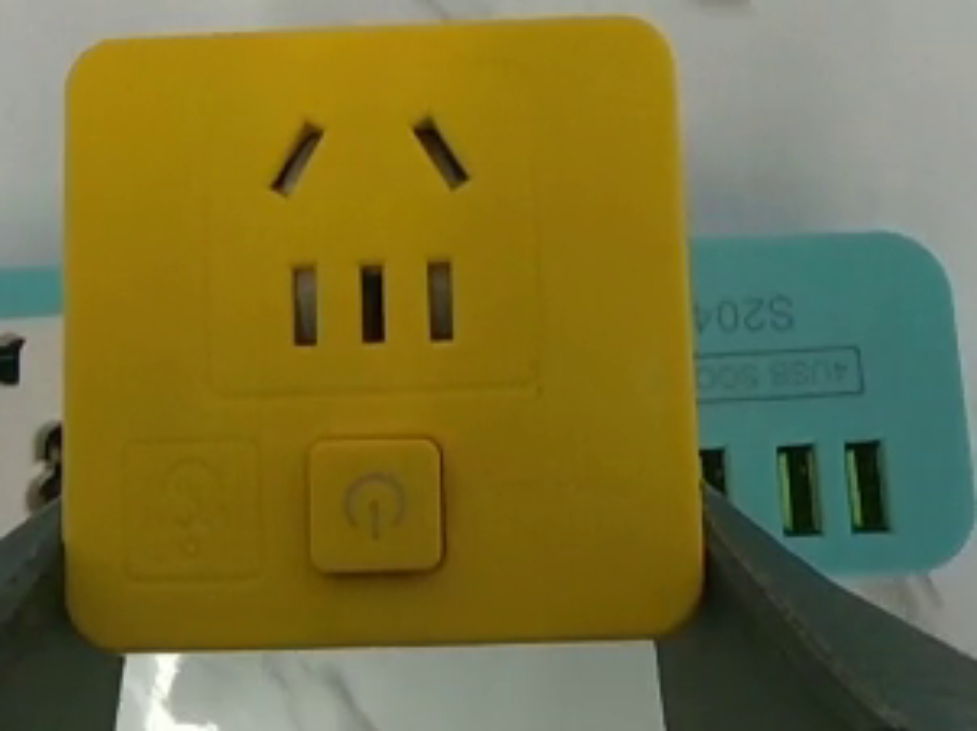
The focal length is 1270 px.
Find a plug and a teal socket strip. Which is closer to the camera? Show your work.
Plug: pixel (383, 405), depth ≈ 11.3 cm
Teal socket strip: pixel (829, 367), depth ≈ 17.1 cm
Comparison: 11.3 < 17.1
Closer to the camera: plug
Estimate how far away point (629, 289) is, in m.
0.114
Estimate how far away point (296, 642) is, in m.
0.113
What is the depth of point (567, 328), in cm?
11.3
